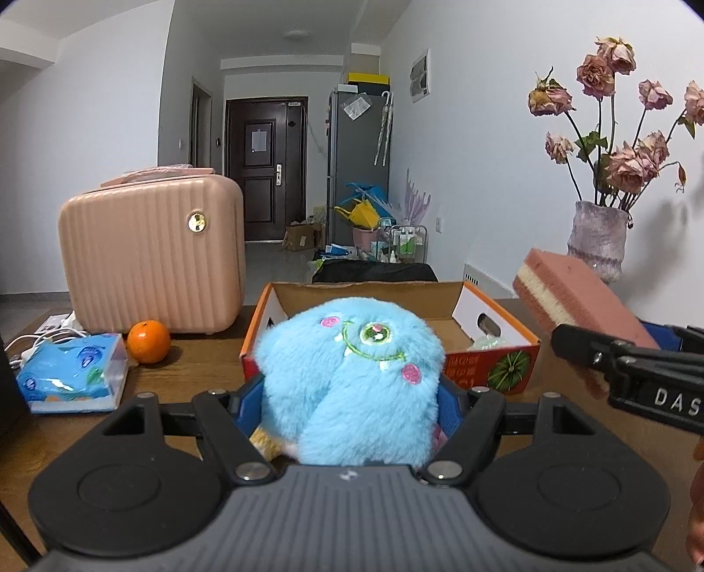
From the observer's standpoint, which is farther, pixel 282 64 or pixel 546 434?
pixel 282 64

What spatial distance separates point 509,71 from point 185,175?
4.254ft

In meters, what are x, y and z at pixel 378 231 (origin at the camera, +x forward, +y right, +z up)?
(2.346, 0.199, 0.453)

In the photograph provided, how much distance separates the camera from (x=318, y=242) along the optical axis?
4.262 meters

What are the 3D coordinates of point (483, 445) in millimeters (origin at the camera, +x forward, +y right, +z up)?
(69, 32, -36)

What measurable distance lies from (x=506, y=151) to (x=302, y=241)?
10.830ft

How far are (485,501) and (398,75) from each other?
10.093 feet

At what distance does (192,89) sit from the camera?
8.694ft

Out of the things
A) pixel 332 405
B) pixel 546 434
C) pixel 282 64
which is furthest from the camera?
pixel 282 64

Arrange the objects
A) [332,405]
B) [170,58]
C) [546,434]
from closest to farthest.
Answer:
[546,434], [332,405], [170,58]

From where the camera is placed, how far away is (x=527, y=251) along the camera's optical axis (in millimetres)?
1090

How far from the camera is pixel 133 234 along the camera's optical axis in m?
0.386

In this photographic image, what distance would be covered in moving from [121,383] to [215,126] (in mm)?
4312

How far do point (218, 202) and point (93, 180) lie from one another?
2746 mm

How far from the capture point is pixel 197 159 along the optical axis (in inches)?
132.17

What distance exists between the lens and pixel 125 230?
380mm

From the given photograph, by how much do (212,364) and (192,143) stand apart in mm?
3541

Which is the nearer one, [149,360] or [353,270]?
[149,360]

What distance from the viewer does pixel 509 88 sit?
3.388ft

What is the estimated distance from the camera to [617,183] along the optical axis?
0.366 metres

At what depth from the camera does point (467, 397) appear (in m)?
0.107

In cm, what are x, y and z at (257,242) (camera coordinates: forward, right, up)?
(462.7, -135.8, 75.4)
